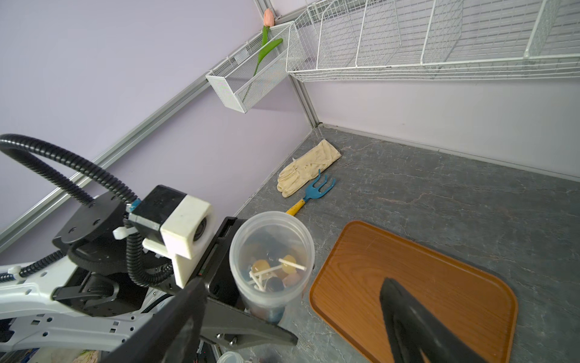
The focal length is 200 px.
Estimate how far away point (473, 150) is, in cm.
49.5
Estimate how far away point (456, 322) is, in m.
0.335
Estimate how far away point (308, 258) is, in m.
0.138
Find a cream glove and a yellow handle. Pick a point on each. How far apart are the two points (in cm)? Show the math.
Cream glove: pixel (323, 154), depth ~ 73.5 cm
Yellow handle: pixel (297, 207), depth ~ 62.9 cm
Difference across the image ~ 19.0 cm
Depth difference = 73.5 - 62.9 = 10.6 cm
Distance = sqrt(difference across the image**2 + depth difference**2) = sqrt(19.0**2 + 10.6**2) = 21.8 cm
